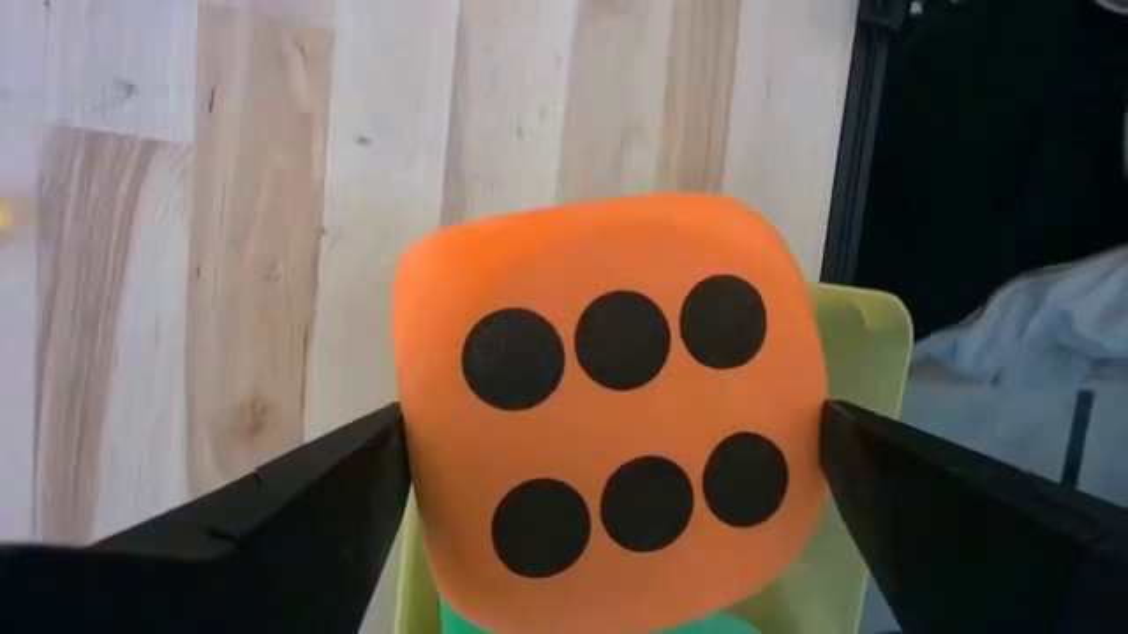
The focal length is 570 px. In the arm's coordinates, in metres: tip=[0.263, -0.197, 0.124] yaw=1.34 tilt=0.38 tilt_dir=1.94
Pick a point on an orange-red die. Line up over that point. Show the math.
Orange-red die: at (608, 405)
Spot straight below the gripper: (621, 421)
Gap right in the picture ≈ -0.007 m
Gap up in the picture ≈ 0.008 m
Picture right, in the arm's axes = (cos(yaw), sin(yaw)) = (cos(1.34), sin(1.34)) = (0.229, 0.973)
Picture up, in the arm's axes = (-sin(yaw), cos(yaw)) = (-0.973, 0.229)
Move = gap right · picture right + gap up · picture up = -0.007 · (0.229, 0.973) + 0.008 · (-0.973, 0.229) = (-0.009, -0.005) m
Goal = tip + move = (0.263, -0.197) + (-0.009, -0.005) = (0.254, -0.202) m
Distance to move = √((-0.009)² + (-0.005)²) = 0.010 m
Already lined up (within 0.02 m)? 0.010 < 0.02, so yes
